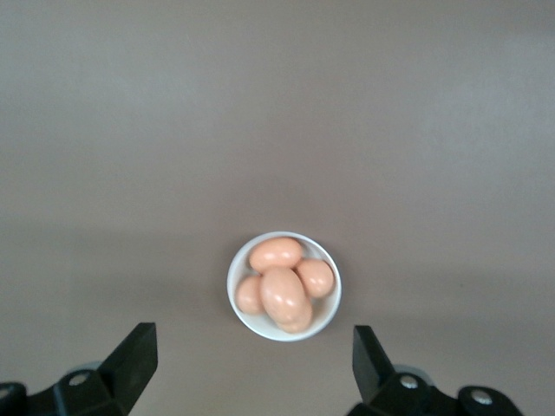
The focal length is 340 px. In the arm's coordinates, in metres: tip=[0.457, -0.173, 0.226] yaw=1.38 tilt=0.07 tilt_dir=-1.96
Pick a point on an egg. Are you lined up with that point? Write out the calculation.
Egg: pixel (282, 251)
Going straight down, the gripper lands at: (280, 246)
Offset right in the image: about 0.001 m
Offset up in the image: about -0.005 m
Image right, in the arm's axes = (cos(yaw), sin(yaw)) = (cos(1.38), sin(1.38)) = (0.190, 0.982)
Image up, in the arm's axes = (-sin(yaw), cos(yaw)) = (-0.982, 0.190)
Move = offset right * image right + offset up * image up = 0.001 * (0.190, 0.982) + (-0.005) * (-0.982, 0.190) = (0.005, 0.000) m
New position = tip + move = (0.457, -0.173) + (0.005, 0.000) = (0.462, -0.173) m
Distance to move = sqrt(0.005^2 + 0.000^2) = 0.005 m
Lined up (within 0.02 m)? 0.005 < 0.02, so yes
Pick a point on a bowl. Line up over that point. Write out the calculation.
Bowl: pixel (261, 324)
Going straight down, the gripper lands at: (280, 246)
Offset right in the image: about -0.022 m
Offset up in the image: about -0.085 m
Image right, in the arm's axes = (cos(yaw), sin(yaw)) = (cos(1.38), sin(1.38)) = (0.190, 0.982)
Image up, in the arm's axes = (-sin(yaw), cos(yaw)) = (-0.982, 0.190)
Move = offset right * image right + offset up * image up = -0.022 * (0.190, 0.982) + (-0.085) * (-0.982, 0.190) = (0.079, -0.038) m
New position = tip + move = (0.457, -0.173) + (0.079, -0.038) = (0.536, -0.211) m
Distance to move = sqrt(0.079^2 + (-0.038)^2) = 0.088 m
Lined up before moving (within 0.02 m)? 0.088 >= 0.02, so no
